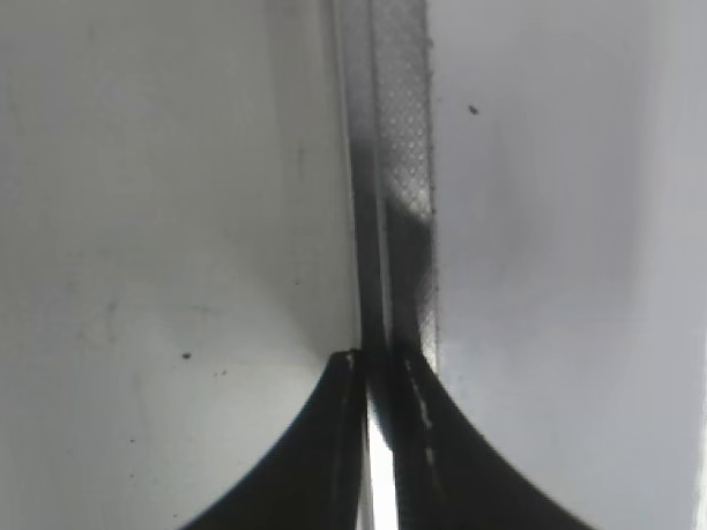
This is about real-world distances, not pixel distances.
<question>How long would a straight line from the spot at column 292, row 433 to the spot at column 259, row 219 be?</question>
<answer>About 4.1 cm.</answer>
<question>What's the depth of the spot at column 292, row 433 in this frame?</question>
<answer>Around 8.7 cm.</answer>
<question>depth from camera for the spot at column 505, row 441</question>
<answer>12.7 cm or so.</answer>
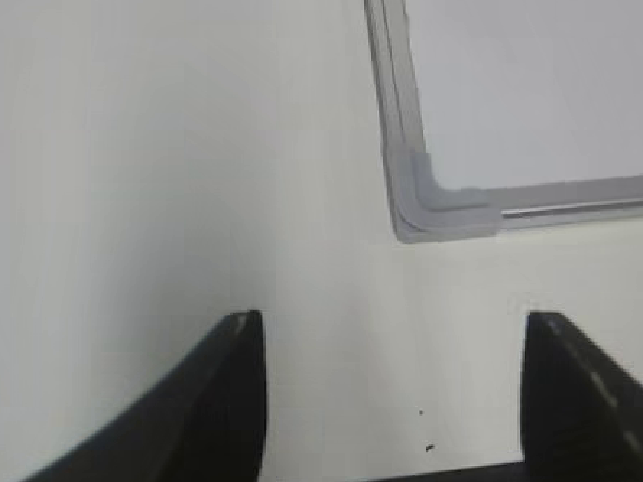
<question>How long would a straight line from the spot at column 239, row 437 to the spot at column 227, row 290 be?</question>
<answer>About 23.1 cm.</answer>
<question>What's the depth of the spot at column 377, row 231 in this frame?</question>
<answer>Around 34.0 cm.</answer>
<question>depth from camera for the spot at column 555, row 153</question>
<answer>34.2 cm or so.</answer>
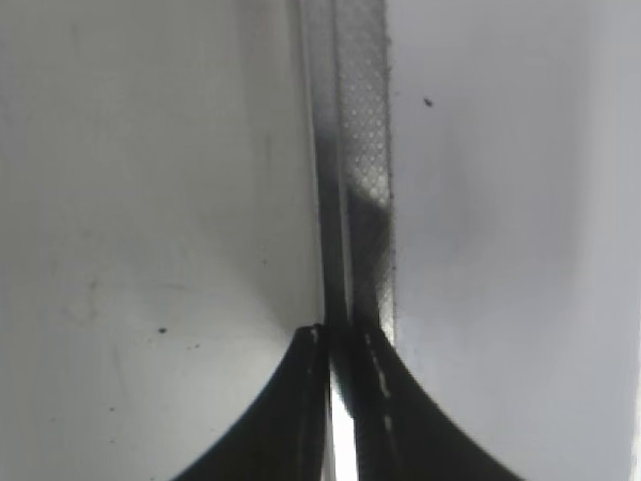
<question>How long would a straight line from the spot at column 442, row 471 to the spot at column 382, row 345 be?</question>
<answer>About 3.9 cm.</answer>
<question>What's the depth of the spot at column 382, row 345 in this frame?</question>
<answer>Around 10.6 cm.</answer>
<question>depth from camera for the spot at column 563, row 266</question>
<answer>11.5 cm or so.</answer>
